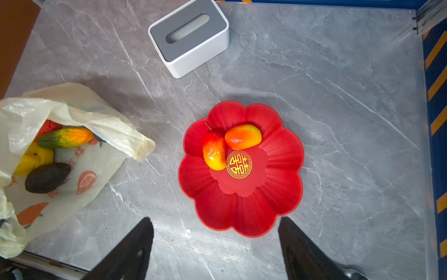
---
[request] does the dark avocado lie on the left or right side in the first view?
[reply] Left.
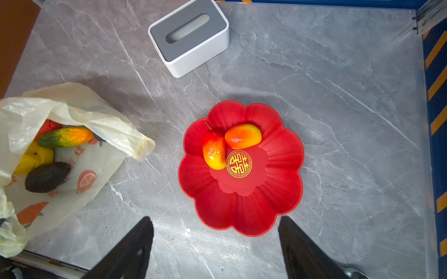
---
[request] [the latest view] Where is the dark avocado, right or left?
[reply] Left.
